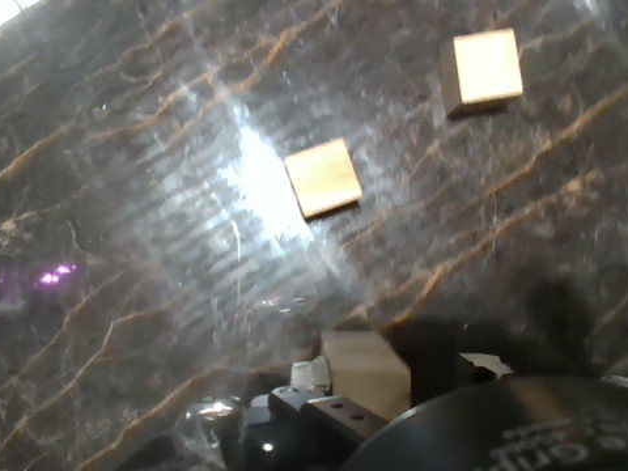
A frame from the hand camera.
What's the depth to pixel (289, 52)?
About 31.4 cm
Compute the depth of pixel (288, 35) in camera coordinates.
About 31.5 cm
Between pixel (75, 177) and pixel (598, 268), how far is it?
About 27.8 cm
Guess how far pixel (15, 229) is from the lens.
About 30.6 cm
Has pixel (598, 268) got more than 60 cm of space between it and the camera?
No
